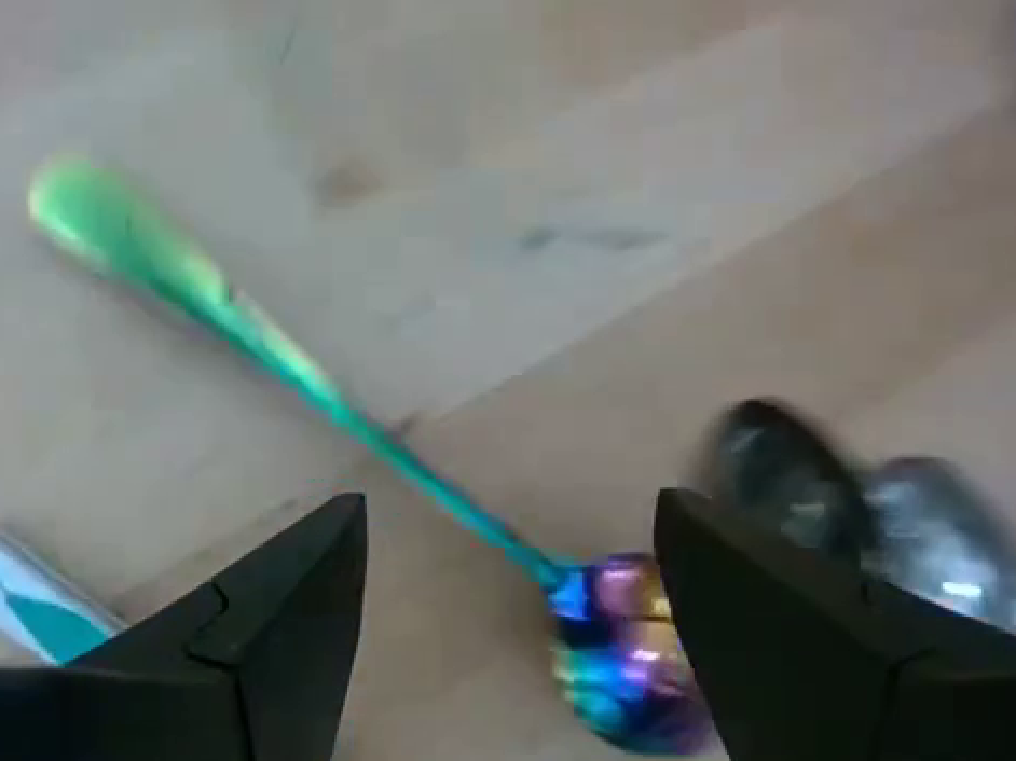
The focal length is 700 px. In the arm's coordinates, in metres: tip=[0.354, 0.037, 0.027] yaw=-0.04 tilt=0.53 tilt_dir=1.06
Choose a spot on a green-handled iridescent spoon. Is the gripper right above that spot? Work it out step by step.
Green-handled iridescent spoon: at (328, 395)
Where the gripper would land: (452, 504)
Offset right in the image ≈ -0.025 m
Offset up in the image ≈ 0.021 m
Image right, in the arm's axes = (cos(yaw), sin(yaw)) = (cos(-0.04), sin(-0.04)) = (0.999, -0.040)
Image up, in the arm's axes = (-sin(yaw), cos(yaw)) = (0.040, 0.999)
Move = offset right × image right + offset up × image up = -0.025 × (0.999, -0.040) + 0.021 × (0.040, 0.999) = (-0.024, 0.022) m
Target = tip + move = (0.354, 0.037) + (-0.024, 0.022) = (0.330, 0.059) m
Length of the move = √((-0.024)² + 0.022²) = 0.033 m
Lined up (within 0.02 m)? 0.033 ≥ 0.02, so no
